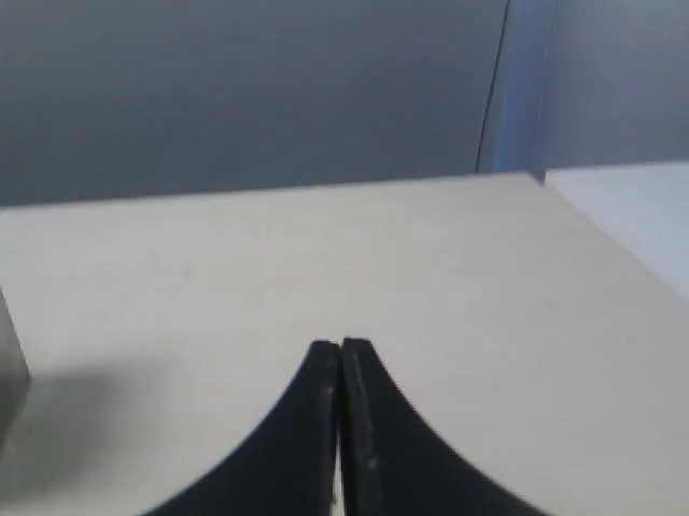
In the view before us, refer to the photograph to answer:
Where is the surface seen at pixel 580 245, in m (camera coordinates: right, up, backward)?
(0.253, -0.010, -0.569)

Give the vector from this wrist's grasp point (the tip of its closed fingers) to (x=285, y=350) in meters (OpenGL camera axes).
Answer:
(-0.046, -0.061, -0.307)

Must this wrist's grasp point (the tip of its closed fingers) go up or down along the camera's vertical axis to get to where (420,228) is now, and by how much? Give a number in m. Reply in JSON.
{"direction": "up", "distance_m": 0.041}

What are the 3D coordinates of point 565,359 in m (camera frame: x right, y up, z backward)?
(0.174, -0.096, -0.418)

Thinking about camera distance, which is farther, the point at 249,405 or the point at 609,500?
the point at 249,405

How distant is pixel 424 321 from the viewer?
0.46 metres

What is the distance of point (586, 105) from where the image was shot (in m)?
0.85

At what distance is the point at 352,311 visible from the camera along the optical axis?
472 mm

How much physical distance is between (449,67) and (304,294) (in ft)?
1.87

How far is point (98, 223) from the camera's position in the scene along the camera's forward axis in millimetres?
614

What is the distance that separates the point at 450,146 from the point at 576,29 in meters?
0.27

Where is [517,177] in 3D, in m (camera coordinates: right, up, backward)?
(0.237, 0.080, -0.726)

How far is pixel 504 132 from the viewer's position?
3.119ft

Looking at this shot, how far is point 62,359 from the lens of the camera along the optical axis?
0.42 metres

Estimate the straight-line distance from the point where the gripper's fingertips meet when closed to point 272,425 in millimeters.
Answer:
41

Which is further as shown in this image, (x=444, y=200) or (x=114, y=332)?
(x=444, y=200)

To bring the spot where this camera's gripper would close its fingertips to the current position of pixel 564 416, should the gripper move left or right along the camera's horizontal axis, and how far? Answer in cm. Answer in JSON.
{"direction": "right", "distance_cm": 15.3}

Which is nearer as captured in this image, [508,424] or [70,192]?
[508,424]

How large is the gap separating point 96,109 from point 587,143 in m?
0.79

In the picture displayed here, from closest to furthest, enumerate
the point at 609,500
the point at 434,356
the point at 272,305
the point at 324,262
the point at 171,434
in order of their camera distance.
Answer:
the point at 609,500 → the point at 171,434 → the point at 434,356 → the point at 272,305 → the point at 324,262

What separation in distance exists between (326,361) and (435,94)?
2.844 feet

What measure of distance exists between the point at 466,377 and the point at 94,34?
29.13 inches

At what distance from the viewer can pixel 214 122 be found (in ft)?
2.87

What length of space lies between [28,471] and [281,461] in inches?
13.55

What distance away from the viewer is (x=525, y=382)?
0.40m

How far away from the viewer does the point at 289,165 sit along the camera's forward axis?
3.029ft

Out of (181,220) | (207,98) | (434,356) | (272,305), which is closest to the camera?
(434,356)
